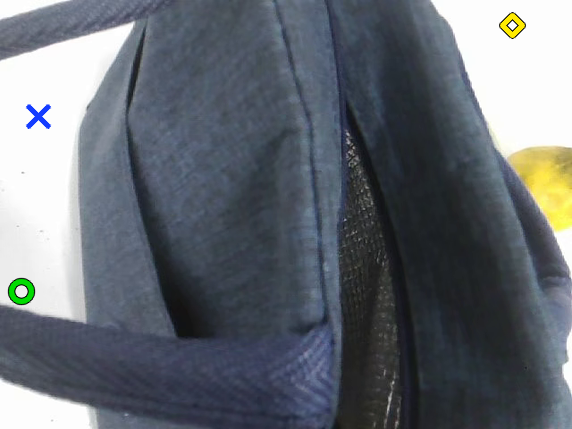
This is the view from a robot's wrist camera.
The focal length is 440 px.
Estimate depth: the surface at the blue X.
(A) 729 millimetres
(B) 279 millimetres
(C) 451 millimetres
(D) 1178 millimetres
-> B
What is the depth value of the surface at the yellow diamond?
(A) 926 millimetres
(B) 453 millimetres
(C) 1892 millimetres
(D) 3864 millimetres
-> B
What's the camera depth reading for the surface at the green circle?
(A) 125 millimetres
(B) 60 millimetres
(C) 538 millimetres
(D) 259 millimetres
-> D
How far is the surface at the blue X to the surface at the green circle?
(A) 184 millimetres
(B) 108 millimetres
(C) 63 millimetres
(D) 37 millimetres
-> B
